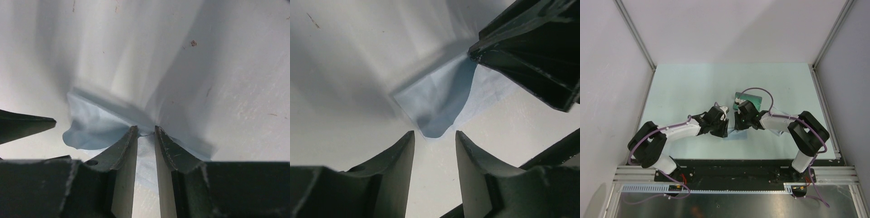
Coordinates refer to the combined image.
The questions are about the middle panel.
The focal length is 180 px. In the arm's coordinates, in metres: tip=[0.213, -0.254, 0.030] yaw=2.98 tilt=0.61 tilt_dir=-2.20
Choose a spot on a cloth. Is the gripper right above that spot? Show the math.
Cloth: pixel (440, 95)
Spot straight below the gripper: (427, 121)
Offset right in the picture ≈ 0.013 m
Offset up in the picture ≈ 0.025 m
Picture right, in the arm's axes = (cos(yaw), sin(yaw)) = (cos(2.98), sin(2.98)) = (-0.987, 0.161)
Picture up, in the arm's axes = (-sin(yaw), cos(yaw)) = (-0.161, -0.987)
Move = offset right × picture right + offset up × picture up = 0.013 × (-0.987, 0.161) + 0.025 × (-0.161, -0.987) = (-0.017, -0.023) m
Goal = tip + move = (0.213, -0.254) + (-0.017, -0.023) = (0.196, -0.277) m
Distance to move = √((-0.017)² + (-0.023)²) = 0.029 m
Lined up (within 0.02 m)? 0.029 ≥ 0.02, so no
